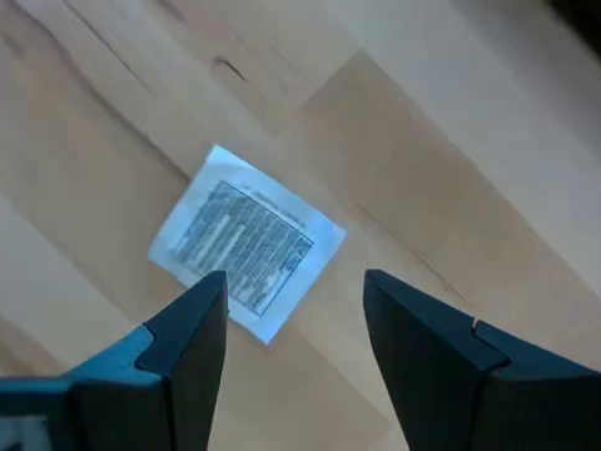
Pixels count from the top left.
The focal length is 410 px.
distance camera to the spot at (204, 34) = 0.142 metres
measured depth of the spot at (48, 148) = 0.145 metres
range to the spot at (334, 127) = 0.147 metres
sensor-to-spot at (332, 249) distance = 0.151 metres
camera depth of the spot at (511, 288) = 0.156 metres
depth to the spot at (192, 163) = 0.147 metres
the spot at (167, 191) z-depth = 0.148 metres
